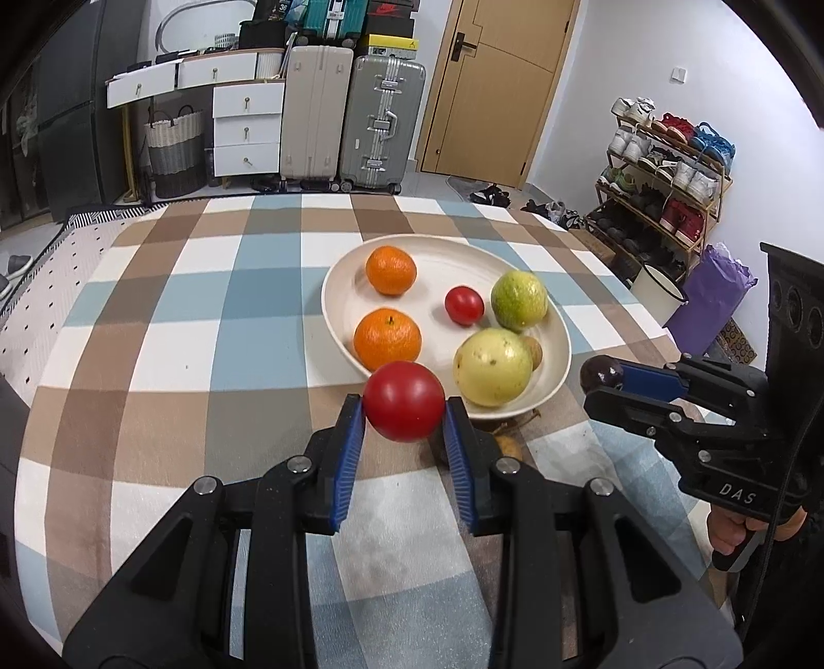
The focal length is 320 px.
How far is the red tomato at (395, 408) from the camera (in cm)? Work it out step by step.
Real size ≈ 3.0 cm
Edge pixels: (375, 429), (432, 373)
Size in pixels = √((432 - 375)² + (429 - 373)²) = 80 px
Depth = focal length × real size / size in pixels = 320 × 3.0 / 80 = 12.0 cm
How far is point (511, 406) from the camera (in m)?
0.233
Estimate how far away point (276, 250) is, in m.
0.347
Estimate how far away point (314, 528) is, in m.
0.064
